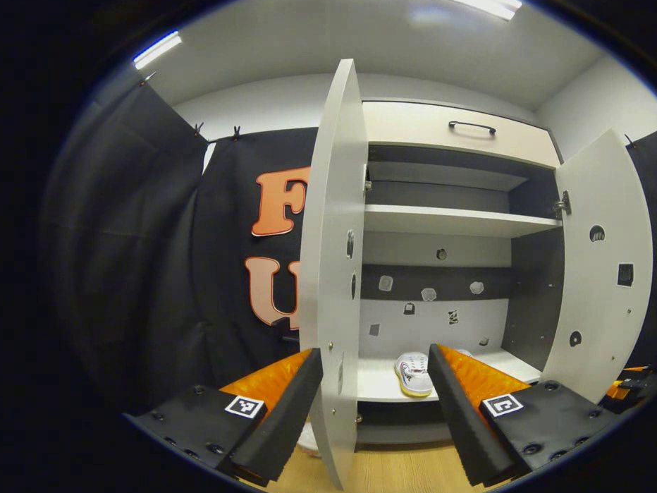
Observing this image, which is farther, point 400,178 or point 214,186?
point 214,186

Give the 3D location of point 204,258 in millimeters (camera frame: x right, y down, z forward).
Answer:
(-560, 58, 901)

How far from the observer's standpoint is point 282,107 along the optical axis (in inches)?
40.39

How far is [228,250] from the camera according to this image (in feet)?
2.969

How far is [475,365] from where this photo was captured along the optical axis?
0.089m

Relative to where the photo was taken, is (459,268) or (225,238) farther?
(225,238)

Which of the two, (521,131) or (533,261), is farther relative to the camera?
(533,261)

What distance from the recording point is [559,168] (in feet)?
1.017

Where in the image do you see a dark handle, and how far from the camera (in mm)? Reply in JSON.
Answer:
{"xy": [471, 126], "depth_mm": 400}

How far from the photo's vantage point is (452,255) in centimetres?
64.2

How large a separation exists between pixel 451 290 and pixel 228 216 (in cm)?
93.7

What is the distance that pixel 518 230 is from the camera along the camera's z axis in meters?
0.467

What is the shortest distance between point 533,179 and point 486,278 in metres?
0.412

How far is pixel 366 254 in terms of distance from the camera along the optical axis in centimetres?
69.1

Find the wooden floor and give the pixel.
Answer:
(390, 472)

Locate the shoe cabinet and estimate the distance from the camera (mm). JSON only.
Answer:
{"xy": [452, 223], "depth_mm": 490}

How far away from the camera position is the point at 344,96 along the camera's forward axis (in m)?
0.183

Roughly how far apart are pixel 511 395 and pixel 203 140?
1.346m

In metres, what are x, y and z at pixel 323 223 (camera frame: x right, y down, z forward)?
(-0.004, -0.019, 0.163)

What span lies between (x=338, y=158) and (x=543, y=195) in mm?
618
